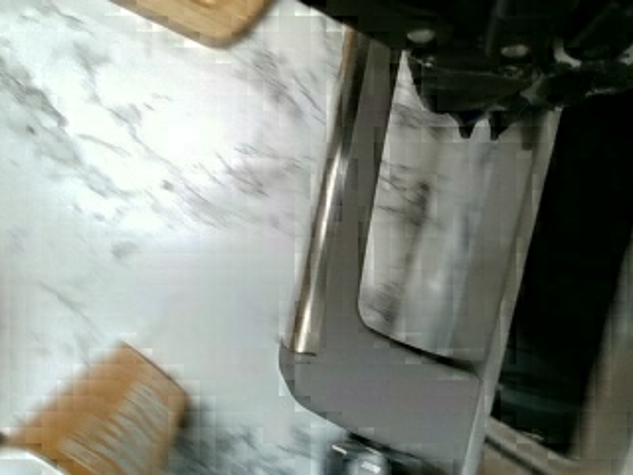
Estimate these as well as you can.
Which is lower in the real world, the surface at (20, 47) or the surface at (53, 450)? the surface at (20, 47)
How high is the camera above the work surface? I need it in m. approximately 0.37 metres
